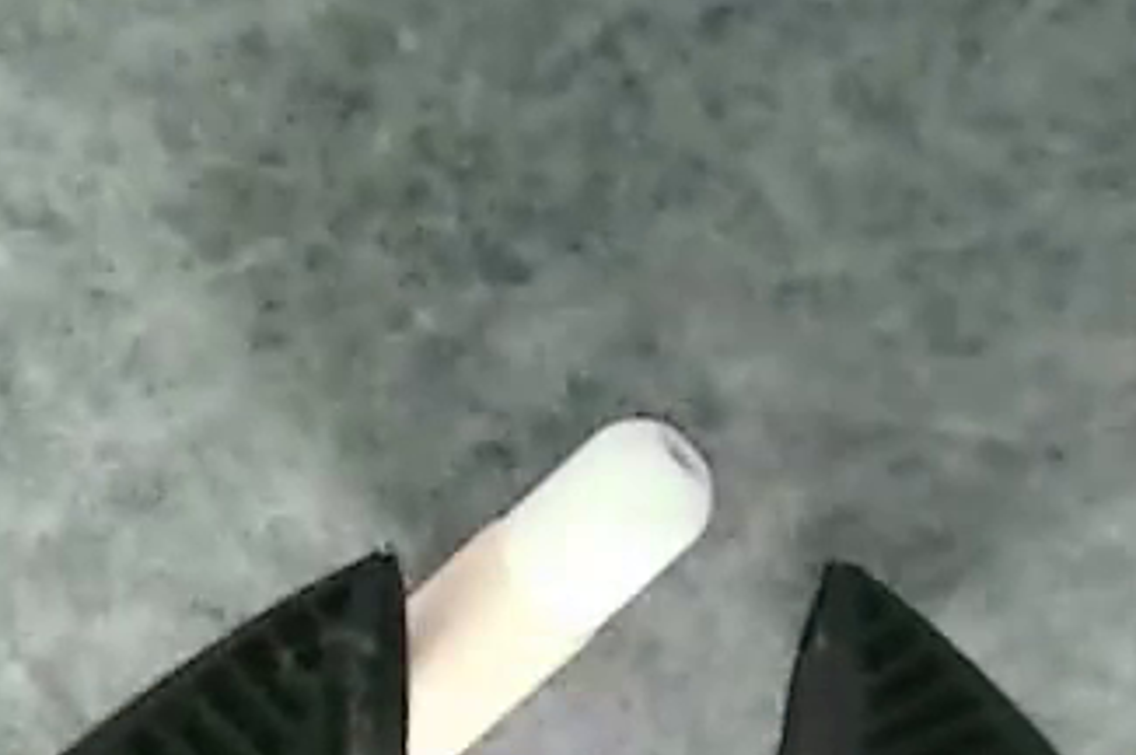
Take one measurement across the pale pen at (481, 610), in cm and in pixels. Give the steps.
Actual span ≈ 1.2 cm
Edge pixels: (443, 567), (545, 682)
Span in pixels = √((545 - 443)² + (682 - 567)²) = 154 px
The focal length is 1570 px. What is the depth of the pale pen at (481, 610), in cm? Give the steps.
Distance = focal length · actual span / span in pixels = 1570 · 1.2 / 154 = 12.2 cm
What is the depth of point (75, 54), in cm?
12.9
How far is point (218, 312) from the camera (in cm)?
13.1
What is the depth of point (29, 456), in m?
0.14
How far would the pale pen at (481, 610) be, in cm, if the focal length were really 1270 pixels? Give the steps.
Distance = focal length · actual span / span in pixels = 1270 · 1.2 / 154 = 9.9 cm
